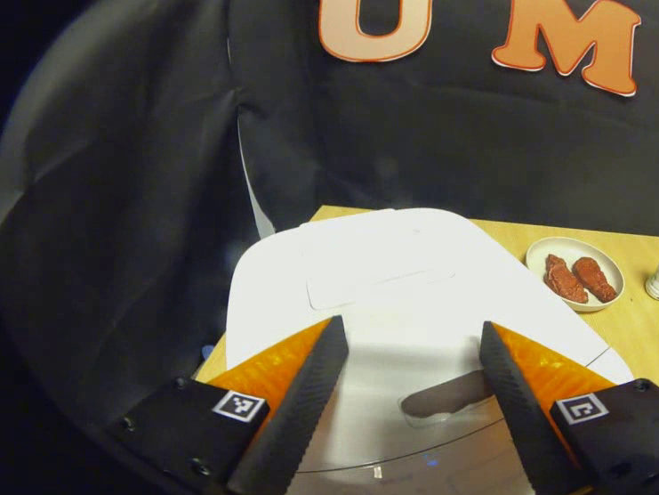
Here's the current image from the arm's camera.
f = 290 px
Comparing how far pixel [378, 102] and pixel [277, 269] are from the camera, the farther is pixel [378, 102].
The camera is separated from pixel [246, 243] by 923 millimetres.
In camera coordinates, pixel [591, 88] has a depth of 300 millimetres.
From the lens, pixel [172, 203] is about 636 millimetres away.
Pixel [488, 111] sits 448 millimetres from the camera.
